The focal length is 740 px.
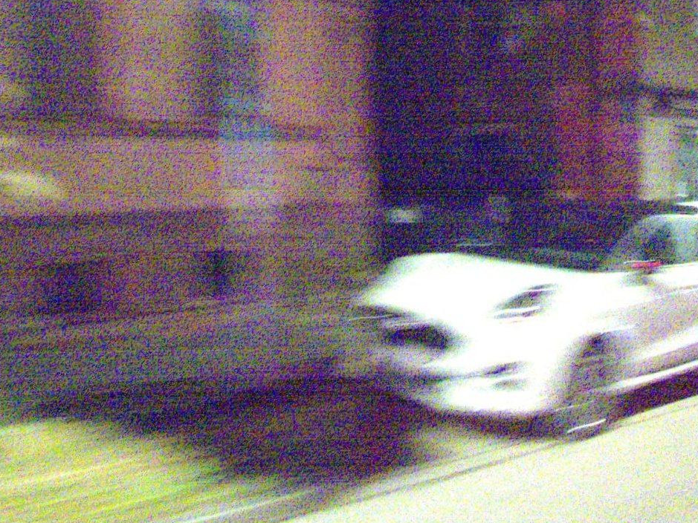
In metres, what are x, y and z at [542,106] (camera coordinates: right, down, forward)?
(3.64, -2.82, 13.70)

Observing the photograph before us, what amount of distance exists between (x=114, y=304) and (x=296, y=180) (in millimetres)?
2333

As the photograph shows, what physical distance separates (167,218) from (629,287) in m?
4.37

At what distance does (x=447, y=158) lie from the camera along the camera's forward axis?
15890mm

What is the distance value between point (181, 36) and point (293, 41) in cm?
132

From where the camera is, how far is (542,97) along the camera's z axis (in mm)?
13704

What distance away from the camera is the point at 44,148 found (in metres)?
6.65

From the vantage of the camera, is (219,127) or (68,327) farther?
(219,127)

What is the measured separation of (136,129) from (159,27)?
1.01m

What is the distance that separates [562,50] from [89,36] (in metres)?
9.15

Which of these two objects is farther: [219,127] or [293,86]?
[293,86]

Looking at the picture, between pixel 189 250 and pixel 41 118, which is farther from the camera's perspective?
pixel 189 250

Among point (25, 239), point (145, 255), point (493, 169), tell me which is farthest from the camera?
point (493, 169)

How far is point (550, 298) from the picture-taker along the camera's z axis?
15.3ft

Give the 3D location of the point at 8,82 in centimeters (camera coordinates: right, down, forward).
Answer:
(-301, -152, 646)

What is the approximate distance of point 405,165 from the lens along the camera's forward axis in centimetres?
1709

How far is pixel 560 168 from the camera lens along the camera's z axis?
1351cm

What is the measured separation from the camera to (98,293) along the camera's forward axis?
7.24 metres

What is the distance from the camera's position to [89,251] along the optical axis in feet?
22.6

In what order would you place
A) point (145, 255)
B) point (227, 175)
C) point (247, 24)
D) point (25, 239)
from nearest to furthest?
1. point (247, 24)
2. point (25, 239)
3. point (145, 255)
4. point (227, 175)

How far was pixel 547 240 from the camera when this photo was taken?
6.87m

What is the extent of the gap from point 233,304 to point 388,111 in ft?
34.5

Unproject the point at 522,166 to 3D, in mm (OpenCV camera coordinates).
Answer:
(3385, -1781, 14241)
